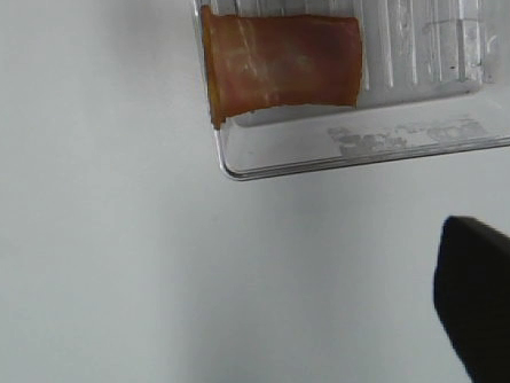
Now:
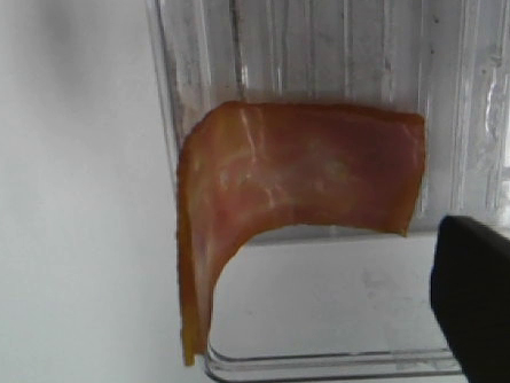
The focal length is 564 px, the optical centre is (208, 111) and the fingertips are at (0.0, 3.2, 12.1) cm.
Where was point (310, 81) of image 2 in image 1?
[281, 1]
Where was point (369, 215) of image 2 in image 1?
[328, 92]
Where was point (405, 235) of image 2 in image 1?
[355, 106]
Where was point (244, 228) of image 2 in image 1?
[246, 102]
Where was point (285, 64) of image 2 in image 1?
out of view
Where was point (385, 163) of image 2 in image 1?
[335, 52]
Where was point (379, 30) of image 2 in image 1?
out of view
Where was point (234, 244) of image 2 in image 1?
[239, 108]
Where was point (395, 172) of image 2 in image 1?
[342, 59]
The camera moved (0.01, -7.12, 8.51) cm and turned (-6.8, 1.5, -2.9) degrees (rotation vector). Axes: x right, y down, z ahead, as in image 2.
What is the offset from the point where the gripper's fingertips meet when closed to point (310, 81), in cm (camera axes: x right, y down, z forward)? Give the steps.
Match in image 1: (281, 1)
Lens distortion: small
Without the rotation = (281, 1) rotated by (6.8, -1.5, 2.9) degrees = (275, -66)
Disparity in y = -66 - 81 = -147 px
Pixels from centre = -66 - 111 = -177 px
Depth = (focal length * move down - pixels from centre * move ahead) / disparity = (564 * (-7.12) - (-177) * 8.51) / (-147) = (-4015.68 - (-1506.27)) / (-147) = -2509.41 / (-147) = 17.1 cm
Right of the camera = (x - centre x) * depth / focal length = (310 - 208) * 17.1 / 564 = 3.1 cm
Down from the camera = (y - centre y) * depth / focal length = (81 - 111) * 17.1 / 564 = -0.9 cm
Offset = (right, down, depth) - fingertips = (3.1, -0.9, 17.1) - (0.0, 3.2, 12.1) = (3.1, -4.1, 5.0) cm
Between the fingers? no
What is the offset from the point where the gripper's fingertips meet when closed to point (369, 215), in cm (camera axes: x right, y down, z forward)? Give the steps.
Match in image 1: (328, 92)
Lens distortion: small
Without the rotation = (328, 92) rotated by (6.8, -1.5, 2.9) degrees = (316, 30)
Disparity in y = 30 - 215 = -185 px
Pixels from centre = 30 - 111 = -81 px
Depth = (focal length * move down - pixels from centre * move ahead) / disparity = (564 * (-7.12) - (-81) * 8.51) / (-185) = (-4015.68 - (-689.31)) / (-185) = -3326.37 / (-185) = 18.0 cm
Right of the camera = (x - centre x) * depth / focal length = (369 - 208) * 18.0 / 564 = 5.1 cm
Down from the camera = (y - centre y) * depth / focal length = (215 - 111) * 18.0 / 564 = 3.3 cm
Offset = (right, down, depth) - fingertips = (5.1, 3.3, 18.0) - (0.0, 3.2, 12.1) = (5.1, 0.1, 5.9) cm
Between the fingers? no
